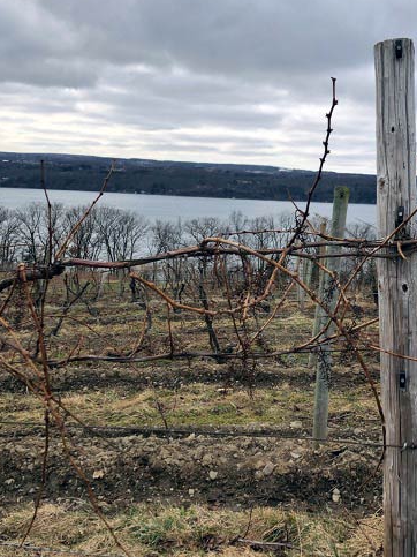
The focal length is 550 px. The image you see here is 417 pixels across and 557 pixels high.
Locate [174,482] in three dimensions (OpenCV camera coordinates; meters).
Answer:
(-0.32, 1.92, 5.19)

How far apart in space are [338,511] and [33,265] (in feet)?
12.2

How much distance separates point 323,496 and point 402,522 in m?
2.97

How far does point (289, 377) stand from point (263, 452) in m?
3.50

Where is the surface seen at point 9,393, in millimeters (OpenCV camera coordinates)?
(-3065, 1782, 8642)

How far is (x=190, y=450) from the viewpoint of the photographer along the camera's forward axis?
5.60 meters

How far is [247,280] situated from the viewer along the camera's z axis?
7.81 ft

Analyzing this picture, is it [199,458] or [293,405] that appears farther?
[293,405]

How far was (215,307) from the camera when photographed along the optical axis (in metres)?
13.9

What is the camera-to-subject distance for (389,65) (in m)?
2.04

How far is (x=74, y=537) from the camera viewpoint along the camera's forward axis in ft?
14.0

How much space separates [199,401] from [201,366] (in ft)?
5.49

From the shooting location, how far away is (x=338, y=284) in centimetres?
194

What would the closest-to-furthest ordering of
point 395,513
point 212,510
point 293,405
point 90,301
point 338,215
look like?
point 395,513, point 212,510, point 338,215, point 293,405, point 90,301

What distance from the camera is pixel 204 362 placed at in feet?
32.7

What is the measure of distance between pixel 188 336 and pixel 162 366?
104 inches

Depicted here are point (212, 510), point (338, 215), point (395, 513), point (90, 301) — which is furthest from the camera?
point (90, 301)

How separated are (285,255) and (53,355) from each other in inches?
366

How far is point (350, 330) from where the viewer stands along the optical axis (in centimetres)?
213

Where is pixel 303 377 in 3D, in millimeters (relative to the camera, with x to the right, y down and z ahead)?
(1558, 1625, 8995)

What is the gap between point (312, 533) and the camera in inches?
164

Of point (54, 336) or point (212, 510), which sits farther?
point (54, 336)

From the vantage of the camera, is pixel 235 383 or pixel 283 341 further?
pixel 283 341
